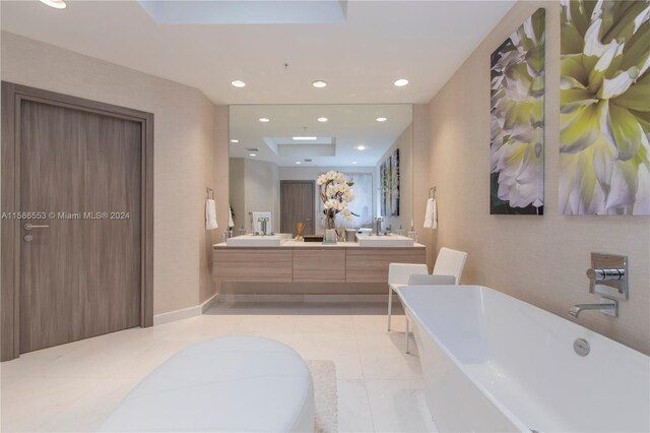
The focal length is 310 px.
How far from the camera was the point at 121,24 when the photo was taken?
88.0 inches

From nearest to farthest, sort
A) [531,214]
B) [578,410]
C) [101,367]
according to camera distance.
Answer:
[578,410]
[531,214]
[101,367]

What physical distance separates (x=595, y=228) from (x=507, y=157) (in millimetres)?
760

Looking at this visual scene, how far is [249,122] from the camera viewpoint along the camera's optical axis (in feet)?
12.5

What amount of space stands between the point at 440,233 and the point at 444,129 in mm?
1098

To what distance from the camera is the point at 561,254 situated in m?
1.61

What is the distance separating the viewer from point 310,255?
10.9ft

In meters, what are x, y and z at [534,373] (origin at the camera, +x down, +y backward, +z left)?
(0.78, -1.53, -1.04)

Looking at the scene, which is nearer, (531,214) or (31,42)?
(531,214)

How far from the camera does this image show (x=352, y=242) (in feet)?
12.1

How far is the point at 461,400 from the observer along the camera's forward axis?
112 cm

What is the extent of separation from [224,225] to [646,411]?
3.70 metres

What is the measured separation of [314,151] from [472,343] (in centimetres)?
273

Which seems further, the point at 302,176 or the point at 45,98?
the point at 302,176

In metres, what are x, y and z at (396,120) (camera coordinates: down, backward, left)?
(-1.18, -3.78, -0.88)

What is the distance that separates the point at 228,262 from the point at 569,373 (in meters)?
2.90

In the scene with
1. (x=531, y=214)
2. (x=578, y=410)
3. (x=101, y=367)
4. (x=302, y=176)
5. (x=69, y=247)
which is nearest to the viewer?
(x=578, y=410)

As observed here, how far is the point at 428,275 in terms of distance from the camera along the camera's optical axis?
2.47 metres

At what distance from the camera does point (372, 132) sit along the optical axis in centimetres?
385

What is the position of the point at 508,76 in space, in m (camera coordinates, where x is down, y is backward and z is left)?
(-0.91, -2.01, -1.19)

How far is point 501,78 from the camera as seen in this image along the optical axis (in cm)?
209

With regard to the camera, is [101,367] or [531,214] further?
[101,367]

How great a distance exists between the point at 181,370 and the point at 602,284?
1.86m
